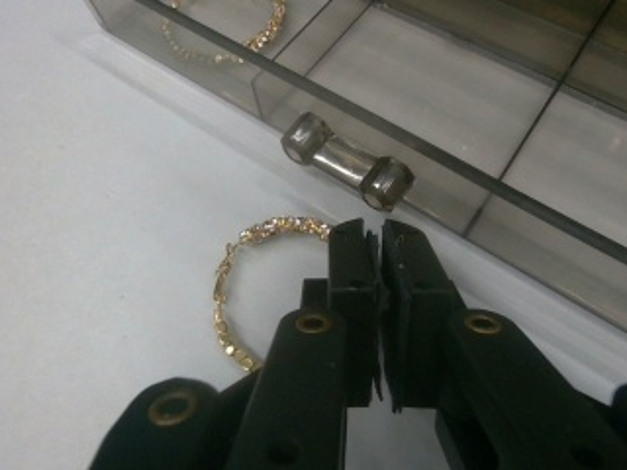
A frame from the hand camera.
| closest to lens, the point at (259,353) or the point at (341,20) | the point at (259,353) |
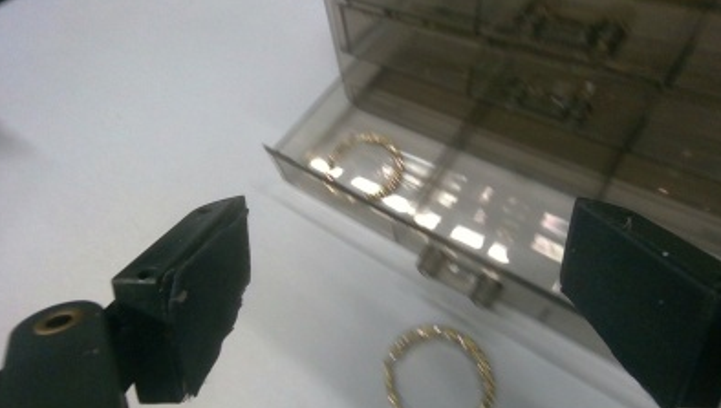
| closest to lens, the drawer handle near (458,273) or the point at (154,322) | the point at (154,322) |
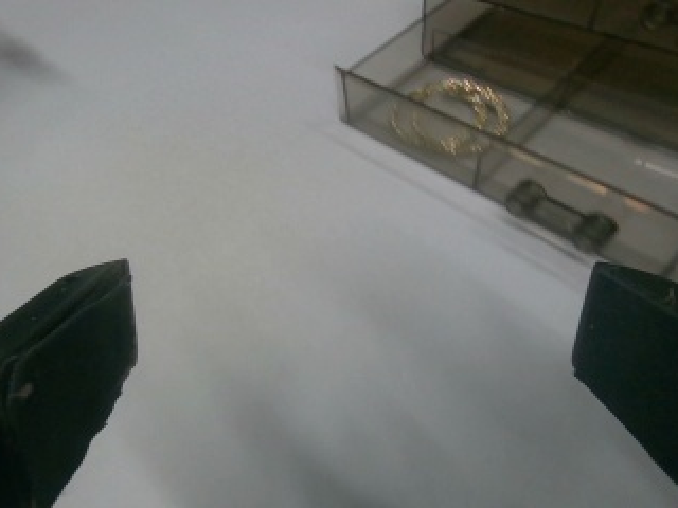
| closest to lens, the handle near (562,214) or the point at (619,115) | the handle near (562,214) |
